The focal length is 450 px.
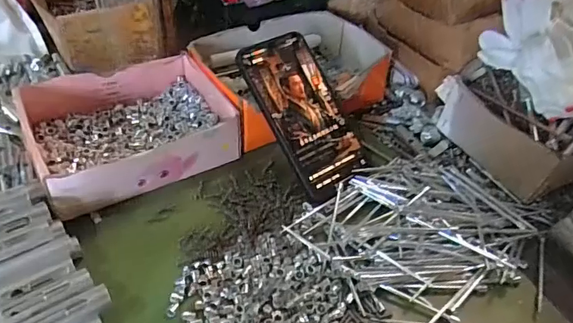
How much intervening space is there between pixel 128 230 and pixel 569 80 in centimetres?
42.2

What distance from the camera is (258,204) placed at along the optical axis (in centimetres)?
41.5

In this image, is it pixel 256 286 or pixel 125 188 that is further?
pixel 125 188

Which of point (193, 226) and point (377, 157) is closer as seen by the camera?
point (193, 226)

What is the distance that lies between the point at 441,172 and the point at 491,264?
10.1cm

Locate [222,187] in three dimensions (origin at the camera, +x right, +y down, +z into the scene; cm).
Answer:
(-6.0, 2.4, 42.6)

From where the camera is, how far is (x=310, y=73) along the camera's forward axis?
17.58 inches

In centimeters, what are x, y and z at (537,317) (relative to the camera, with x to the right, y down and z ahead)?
(19.1, 11.9, 34.6)

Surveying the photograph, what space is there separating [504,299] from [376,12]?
0.373m

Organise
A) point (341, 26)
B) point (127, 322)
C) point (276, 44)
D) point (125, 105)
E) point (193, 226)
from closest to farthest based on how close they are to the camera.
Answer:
1. point (127, 322)
2. point (193, 226)
3. point (276, 44)
4. point (125, 105)
5. point (341, 26)

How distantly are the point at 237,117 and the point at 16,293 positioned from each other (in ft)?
0.732

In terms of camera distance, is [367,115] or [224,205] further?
[367,115]

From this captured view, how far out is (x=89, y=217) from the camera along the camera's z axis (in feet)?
1.308

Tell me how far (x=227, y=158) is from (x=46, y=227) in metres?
0.169

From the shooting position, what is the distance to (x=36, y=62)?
0.528 meters

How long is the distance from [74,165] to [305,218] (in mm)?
219

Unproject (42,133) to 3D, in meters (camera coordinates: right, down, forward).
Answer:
(-0.236, -0.027, 0.440)

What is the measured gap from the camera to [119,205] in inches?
16.29

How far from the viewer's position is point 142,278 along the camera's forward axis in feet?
1.175

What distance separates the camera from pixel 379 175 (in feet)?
1.407

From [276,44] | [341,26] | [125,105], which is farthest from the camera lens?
[341,26]

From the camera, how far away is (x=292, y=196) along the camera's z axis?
16.57 inches

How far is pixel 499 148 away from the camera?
1.513 ft
